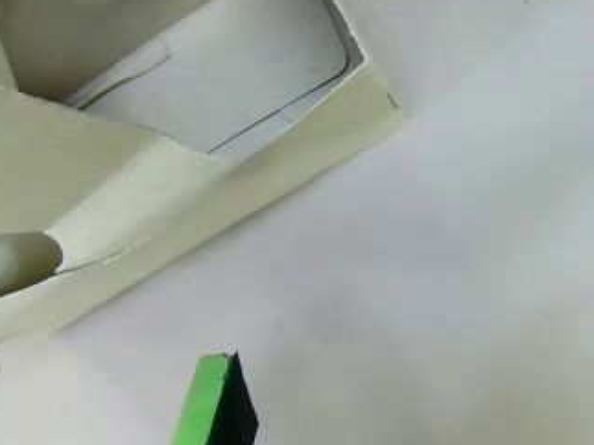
The depth of the spot at (392, 146) minus the depth of the carrier at (181, 165) comes out to 7.5 cm.
The camera's distance to the spot at (565, 133) comes out to 22.1 cm.
The depth of the spot at (294, 74) is 25.0 cm.
Seen from the camera, the spot at (290, 235) lies at a depth of 25.0 cm.
Along the camera's viewing axis, the spot at (35, 401) is 28.4 cm out.
The distance from the camera to the spot at (377, 392) is 23.9 cm.
